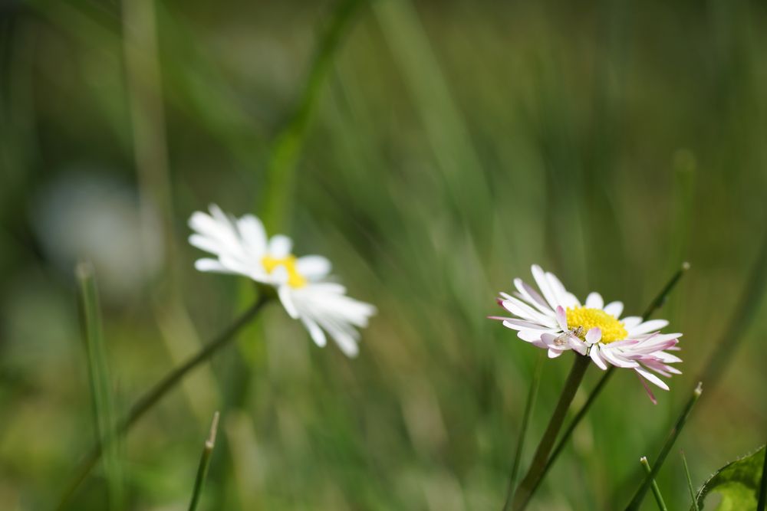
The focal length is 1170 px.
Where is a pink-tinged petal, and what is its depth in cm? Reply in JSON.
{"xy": [522, 325], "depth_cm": 11.4}
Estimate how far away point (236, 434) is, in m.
0.175
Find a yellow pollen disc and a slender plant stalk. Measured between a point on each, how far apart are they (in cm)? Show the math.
Yellow pollen disc: pixel (596, 321), depth ≈ 11.7 cm
Slender plant stalk: pixel (607, 377), depth ≈ 11.7 cm
Offset across the image ≈ 0.6 cm
Depth offset = 11.7 − 11.7 = 0.0 cm
Straight-line distance = √(offset across the image² + depth offset²) = √(0.6² + 0.0²) = 0.6 cm
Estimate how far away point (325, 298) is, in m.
0.154
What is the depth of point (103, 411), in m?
0.134
